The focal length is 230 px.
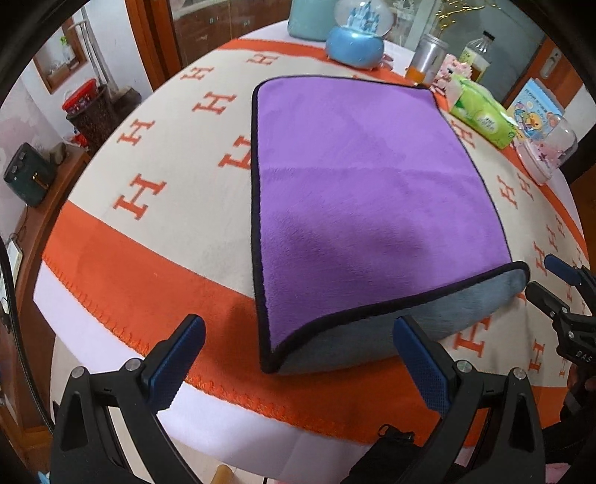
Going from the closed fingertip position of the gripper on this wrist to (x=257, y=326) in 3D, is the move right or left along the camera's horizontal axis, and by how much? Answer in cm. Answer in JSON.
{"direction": "left", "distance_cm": 2.7}

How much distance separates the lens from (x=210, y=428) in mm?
124

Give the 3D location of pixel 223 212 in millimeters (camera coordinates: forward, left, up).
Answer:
(180, 60, 33)

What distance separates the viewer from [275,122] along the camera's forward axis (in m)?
0.21

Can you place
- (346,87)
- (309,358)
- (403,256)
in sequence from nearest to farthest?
(309,358)
(403,256)
(346,87)

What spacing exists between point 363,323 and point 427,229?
112 mm

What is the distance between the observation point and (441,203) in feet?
0.65

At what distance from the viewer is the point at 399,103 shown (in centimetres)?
25.0

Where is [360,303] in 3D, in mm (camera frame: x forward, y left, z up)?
(159, -46, -37)

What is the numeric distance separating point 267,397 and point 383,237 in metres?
0.15

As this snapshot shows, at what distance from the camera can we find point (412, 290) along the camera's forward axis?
0.17m

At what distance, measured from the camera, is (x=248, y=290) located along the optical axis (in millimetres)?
161

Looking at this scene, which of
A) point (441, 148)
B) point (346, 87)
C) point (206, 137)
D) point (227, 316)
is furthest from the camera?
point (346, 87)

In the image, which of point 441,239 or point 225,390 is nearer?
point 225,390

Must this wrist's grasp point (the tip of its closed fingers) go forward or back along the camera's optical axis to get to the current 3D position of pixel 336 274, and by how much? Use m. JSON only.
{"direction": "forward", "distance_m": 0.034}

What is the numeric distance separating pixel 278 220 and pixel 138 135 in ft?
0.73

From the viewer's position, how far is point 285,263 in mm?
164

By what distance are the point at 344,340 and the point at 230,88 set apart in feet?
1.04

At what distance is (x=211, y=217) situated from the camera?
0.18 m

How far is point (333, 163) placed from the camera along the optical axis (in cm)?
19.9

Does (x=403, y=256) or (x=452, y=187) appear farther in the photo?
(x=452, y=187)

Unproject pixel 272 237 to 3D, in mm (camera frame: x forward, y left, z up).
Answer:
(170, 18, 11)

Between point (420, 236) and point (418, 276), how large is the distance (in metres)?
0.04

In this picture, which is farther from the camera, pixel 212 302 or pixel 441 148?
pixel 441 148

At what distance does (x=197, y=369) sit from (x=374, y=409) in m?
0.14

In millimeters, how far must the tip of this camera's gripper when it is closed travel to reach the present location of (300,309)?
24

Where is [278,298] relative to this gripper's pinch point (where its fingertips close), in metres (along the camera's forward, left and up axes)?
(0.025, 0.012, 0.003)
